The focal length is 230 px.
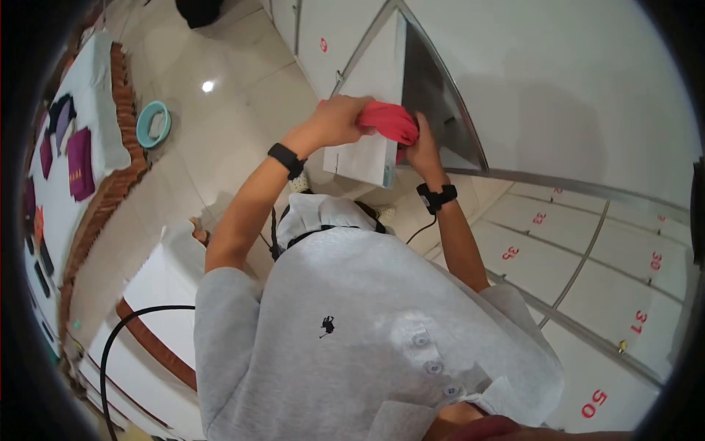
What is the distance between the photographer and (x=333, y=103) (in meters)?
0.340

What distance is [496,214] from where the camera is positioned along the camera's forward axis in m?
1.603

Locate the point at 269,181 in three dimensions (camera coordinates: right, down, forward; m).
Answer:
(-0.133, -0.045, 0.293)

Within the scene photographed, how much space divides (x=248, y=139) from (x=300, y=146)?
115.0 centimetres

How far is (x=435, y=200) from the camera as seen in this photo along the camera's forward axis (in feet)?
1.400

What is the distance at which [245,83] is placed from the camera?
3.487ft

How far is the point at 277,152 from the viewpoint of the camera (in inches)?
12.40

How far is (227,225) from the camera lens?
27.1cm

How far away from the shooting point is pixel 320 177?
1.373 metres

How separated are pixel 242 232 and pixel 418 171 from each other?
32.7 centimetres

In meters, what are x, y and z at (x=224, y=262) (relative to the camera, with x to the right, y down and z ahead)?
(-0.200, 0.070, 0.272)

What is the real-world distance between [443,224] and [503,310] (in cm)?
21.0

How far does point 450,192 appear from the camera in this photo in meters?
0.417

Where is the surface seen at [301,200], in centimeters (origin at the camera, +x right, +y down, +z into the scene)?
(-14.0, -3.0, 48.5)

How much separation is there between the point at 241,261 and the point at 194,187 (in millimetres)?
1254

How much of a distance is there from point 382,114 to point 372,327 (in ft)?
0.979

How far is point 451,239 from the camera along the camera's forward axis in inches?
16.25
